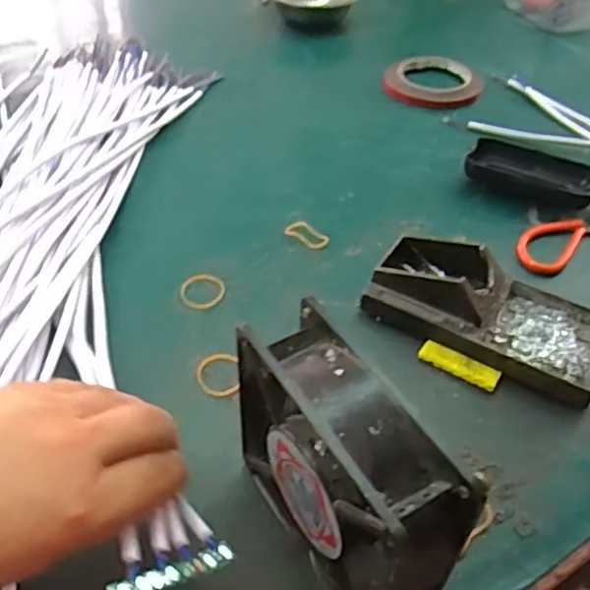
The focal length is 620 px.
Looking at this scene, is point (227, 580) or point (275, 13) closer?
point (227, 580)

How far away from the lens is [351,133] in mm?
629

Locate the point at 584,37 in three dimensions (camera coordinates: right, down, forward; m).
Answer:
(0.398, -0.353, 0.855)

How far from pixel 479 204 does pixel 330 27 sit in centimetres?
40.7

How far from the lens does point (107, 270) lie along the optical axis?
0.46m

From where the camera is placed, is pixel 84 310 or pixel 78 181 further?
pixel 78 181

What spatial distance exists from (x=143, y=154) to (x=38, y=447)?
0.40 m

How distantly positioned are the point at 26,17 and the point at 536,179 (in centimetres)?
71.6

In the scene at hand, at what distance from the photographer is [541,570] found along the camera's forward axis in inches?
12.53

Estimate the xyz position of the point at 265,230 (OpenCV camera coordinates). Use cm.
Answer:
(-2.5, -5.3, 51.0)

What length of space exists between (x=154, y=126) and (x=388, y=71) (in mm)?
278

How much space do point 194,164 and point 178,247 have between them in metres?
0.12

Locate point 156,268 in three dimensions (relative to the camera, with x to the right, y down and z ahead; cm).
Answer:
(-10.4, -2.0, 46.7)

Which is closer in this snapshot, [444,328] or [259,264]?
[444,328]

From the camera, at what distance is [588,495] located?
0.35 meters

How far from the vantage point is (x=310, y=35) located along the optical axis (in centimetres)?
81.4

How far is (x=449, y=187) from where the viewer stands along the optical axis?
0.57 m

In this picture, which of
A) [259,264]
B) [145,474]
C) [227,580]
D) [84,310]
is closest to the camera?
[145,474]

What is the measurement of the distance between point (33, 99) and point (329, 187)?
0.31 m

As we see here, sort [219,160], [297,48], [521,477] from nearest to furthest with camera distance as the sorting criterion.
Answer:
[521,477] → [219,160] → [297,48]

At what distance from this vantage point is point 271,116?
0.65 m

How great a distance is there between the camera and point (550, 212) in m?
0.54

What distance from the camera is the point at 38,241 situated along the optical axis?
457mm
